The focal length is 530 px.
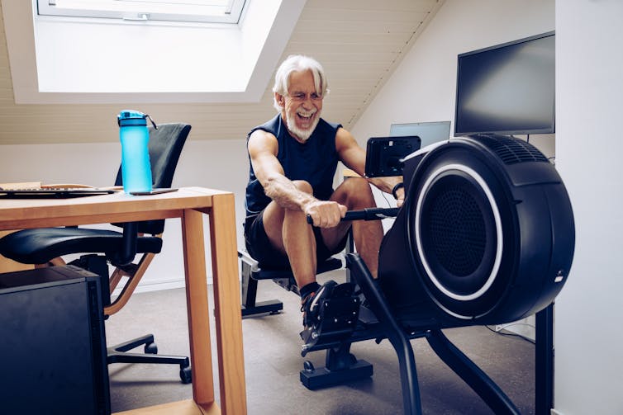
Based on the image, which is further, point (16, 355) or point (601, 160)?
point (601, 160)

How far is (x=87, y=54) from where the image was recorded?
281 cm

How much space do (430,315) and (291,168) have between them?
0.98m

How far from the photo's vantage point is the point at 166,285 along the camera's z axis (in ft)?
11.5

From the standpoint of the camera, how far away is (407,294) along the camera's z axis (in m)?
1.38

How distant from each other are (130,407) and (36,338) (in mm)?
864

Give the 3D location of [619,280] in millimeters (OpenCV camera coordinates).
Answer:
(804, 192, 1389)

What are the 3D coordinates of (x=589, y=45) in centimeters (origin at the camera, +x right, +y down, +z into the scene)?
(75, -44, 144)

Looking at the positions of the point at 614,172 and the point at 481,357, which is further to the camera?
the point at 481,357

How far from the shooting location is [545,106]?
1955mm

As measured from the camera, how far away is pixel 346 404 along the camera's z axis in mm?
1795

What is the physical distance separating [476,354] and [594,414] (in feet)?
2.44

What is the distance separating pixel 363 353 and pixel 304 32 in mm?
1654

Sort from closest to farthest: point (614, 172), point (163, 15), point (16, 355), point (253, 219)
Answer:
point (16, 355)
point (614, 172)
point (253, 219)
point (163, 15)

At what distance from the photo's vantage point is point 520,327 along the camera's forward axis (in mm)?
2428

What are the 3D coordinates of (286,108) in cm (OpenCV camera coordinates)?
(-10, -40, 212)

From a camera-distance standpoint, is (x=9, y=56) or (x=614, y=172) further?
(x=9, y=56)

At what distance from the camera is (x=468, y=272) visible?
1135 millimetres

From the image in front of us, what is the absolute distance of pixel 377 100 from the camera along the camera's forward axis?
11.4 feet

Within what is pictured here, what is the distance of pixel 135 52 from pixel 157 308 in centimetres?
144

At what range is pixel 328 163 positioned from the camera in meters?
2.21

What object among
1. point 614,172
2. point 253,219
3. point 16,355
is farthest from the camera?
point 253,219

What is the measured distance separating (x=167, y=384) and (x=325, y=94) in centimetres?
128
